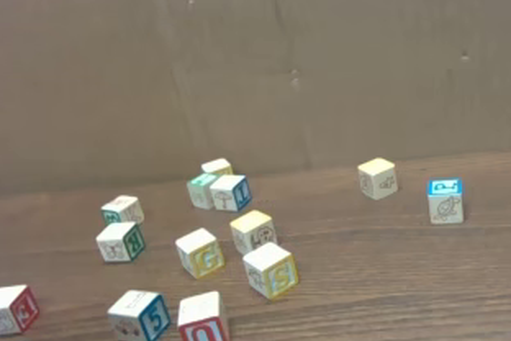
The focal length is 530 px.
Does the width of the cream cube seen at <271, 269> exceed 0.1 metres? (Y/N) N
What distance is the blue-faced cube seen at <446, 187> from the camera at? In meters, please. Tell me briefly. It's 0.483 metres away.
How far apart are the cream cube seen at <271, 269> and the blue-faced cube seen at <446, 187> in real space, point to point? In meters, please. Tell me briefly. That's roughly 0.177 metres.
